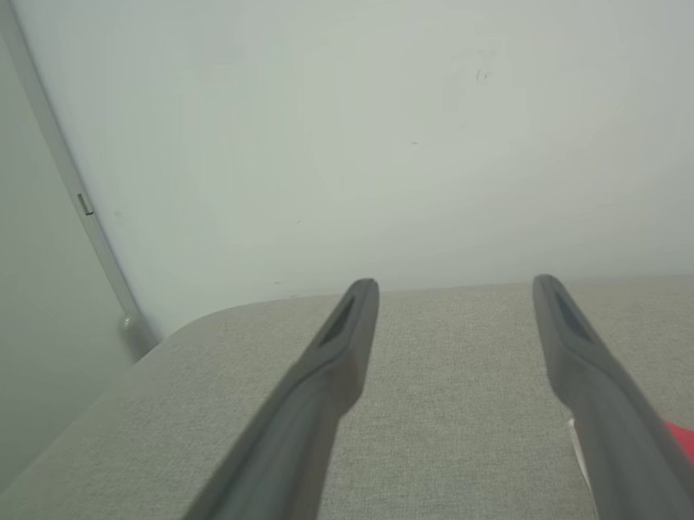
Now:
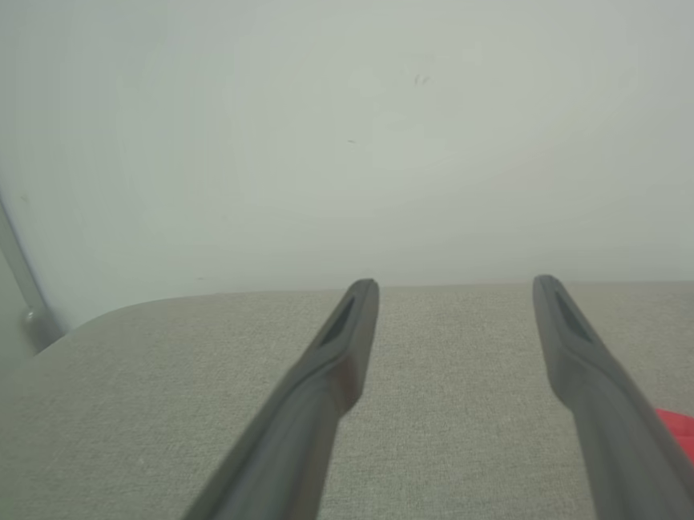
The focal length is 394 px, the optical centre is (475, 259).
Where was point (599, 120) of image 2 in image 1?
[671, 104]
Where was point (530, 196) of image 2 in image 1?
[597, 188]
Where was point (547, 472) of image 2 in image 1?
hidden
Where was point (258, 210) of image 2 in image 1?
[329, 215]
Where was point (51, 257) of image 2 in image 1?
[144, 267]
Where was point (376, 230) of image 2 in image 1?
[441, 230]
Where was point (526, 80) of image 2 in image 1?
[591, 67]
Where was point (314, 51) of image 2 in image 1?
[378, 56]
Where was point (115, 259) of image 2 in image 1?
[201, 267]
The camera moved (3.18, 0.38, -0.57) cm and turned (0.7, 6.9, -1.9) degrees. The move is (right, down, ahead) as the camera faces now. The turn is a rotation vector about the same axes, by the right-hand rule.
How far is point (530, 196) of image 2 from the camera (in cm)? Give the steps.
Same point in image 1: (597, 188)
Lens distortion: small
With the camera's turn undone = (597, 188) rotated by (-0.7, -6.9, 1.9) degrees = (549, 198)
Parallax in x = 549 - 530 = 19 px
Pixels from centre = 549 - 475 = 74 px
Depth = (focal length * move right - pixels from centre * move ahead) / parallax = (394 * 3.18 - 74 * (-0.57)) / 19 = (1252.92 - (-42.18)) / 19 = 1295.1 / 19 = 68.2 cm
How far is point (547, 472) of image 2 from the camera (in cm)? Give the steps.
Same point in image 1: hidden, so can't triangulate
Depth by eye ~ 25.7 cm
